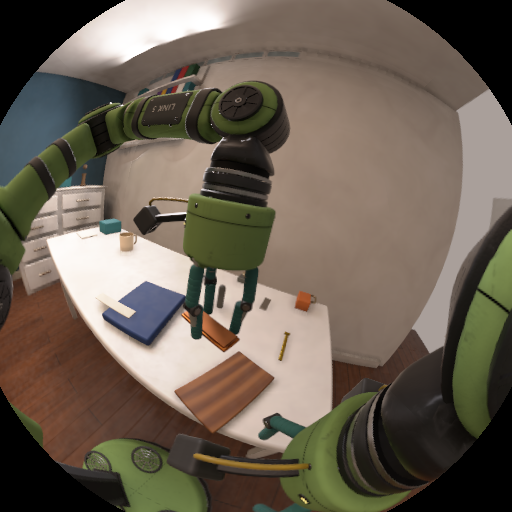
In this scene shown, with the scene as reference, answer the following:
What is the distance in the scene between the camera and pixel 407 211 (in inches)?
34.40

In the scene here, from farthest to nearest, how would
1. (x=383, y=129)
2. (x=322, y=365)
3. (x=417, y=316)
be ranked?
(x=417, y=316)
(x=383, y=129)
(x=322, y=365)

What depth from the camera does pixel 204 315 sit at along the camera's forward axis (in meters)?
0.21

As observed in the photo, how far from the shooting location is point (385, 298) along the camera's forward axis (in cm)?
107.1

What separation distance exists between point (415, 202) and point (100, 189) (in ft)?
10.30

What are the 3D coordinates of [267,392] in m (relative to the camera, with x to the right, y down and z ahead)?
(0.028, 0.337, 0.334)

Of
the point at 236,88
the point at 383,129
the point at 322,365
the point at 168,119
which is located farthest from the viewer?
the point at 383,129

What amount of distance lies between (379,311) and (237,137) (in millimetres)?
1523

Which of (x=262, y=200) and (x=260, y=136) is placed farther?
(x=262, y=200)

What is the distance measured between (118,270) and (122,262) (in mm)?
91

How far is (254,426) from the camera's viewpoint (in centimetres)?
24.0

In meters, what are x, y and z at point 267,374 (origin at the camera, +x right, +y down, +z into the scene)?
(0.030, 0.309, 0.378)

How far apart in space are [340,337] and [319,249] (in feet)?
2.67

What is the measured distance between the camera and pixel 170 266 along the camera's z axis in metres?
0.82

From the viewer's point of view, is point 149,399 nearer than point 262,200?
No

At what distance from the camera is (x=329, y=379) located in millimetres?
387

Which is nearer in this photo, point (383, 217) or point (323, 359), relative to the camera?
point (323, 359)

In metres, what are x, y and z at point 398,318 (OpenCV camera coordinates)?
(1.219, 0.535, 1.060)

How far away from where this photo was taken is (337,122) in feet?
2.86

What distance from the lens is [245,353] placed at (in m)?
0.45

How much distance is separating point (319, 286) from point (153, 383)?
118.7 cm

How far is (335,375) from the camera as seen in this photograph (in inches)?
44.18

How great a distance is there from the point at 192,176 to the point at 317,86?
1290 millimetres
